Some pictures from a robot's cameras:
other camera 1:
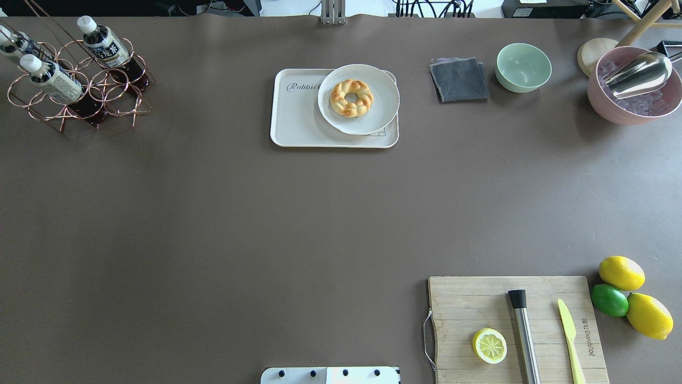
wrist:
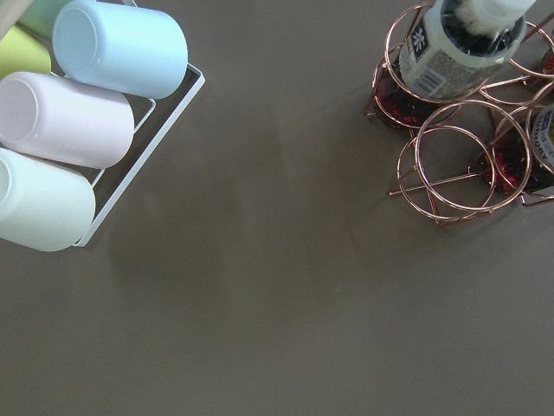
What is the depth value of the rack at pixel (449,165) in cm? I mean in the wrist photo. 42.0 cm
